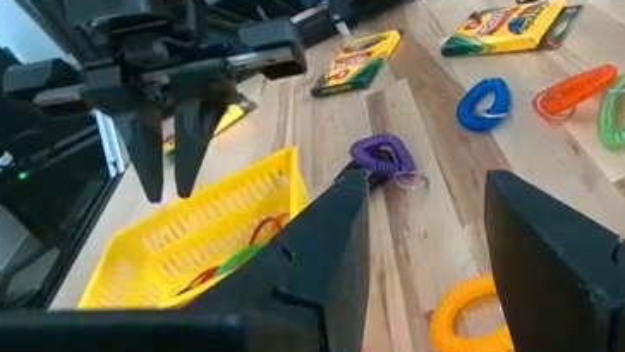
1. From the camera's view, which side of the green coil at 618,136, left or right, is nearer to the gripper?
left
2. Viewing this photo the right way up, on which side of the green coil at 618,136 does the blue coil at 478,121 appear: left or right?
left
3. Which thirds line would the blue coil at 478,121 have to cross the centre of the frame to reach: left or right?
left
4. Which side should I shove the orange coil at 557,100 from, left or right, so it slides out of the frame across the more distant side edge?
right
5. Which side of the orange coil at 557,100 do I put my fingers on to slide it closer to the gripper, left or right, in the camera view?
right
